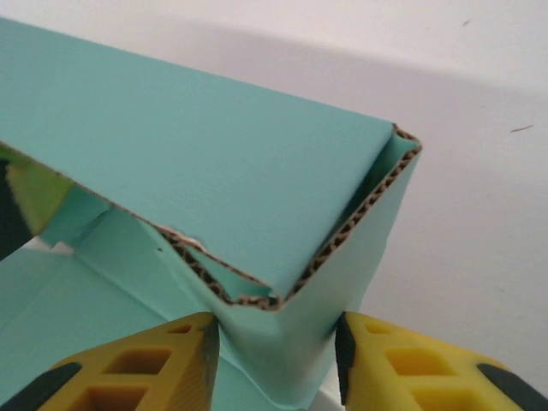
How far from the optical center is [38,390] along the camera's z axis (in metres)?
0.057

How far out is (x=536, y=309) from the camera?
12.0 cm

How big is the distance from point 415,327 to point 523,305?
0.128 ft

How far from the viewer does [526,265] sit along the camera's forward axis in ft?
0.410

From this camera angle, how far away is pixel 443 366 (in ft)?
0.212

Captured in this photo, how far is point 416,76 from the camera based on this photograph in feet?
0.520

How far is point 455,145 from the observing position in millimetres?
145

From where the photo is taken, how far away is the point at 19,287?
165mm

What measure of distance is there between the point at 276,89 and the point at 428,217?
101 mm

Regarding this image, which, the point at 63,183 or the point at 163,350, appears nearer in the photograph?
the point at 163,350

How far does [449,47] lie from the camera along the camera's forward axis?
0.158 meters

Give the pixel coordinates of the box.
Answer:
(213, 163)

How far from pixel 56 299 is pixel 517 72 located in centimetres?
23.4

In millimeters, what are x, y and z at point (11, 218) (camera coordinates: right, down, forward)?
(-108, 6, 136)

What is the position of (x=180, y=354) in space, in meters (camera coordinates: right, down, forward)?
(-0.020, 0.031, 0.068)

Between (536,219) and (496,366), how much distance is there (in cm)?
9.1

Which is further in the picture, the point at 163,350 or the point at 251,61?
the point at 251,61

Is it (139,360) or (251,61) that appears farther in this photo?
(251,61)
